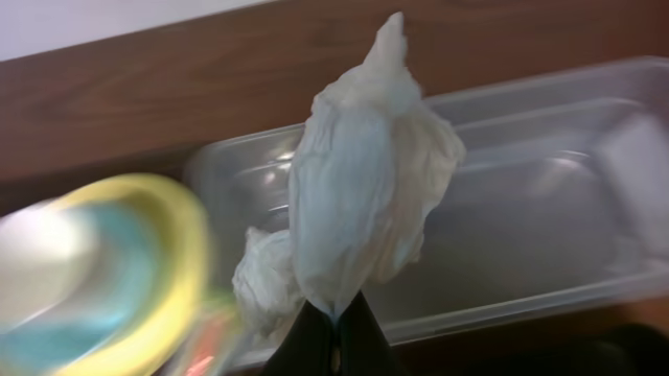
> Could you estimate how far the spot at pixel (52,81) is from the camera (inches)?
Roughly 16 in.
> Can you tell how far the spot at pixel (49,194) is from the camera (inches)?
Roughly 13 in.
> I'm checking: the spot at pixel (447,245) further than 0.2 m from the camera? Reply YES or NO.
YES.
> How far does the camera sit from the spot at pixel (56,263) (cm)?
Roughly 21 cm.
